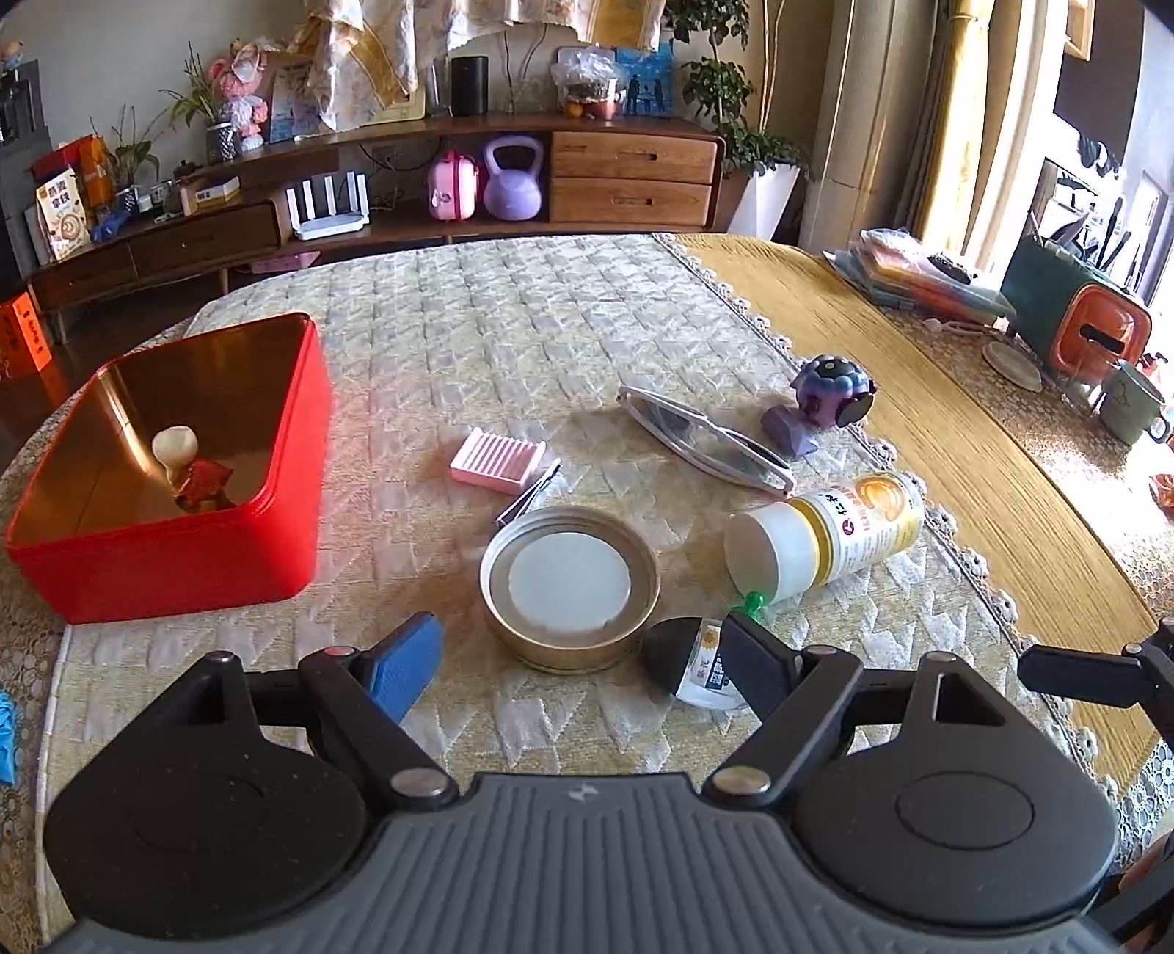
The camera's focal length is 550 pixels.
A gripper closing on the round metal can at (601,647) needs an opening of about 7 cm.
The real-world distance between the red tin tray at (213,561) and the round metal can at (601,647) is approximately 17 cm.
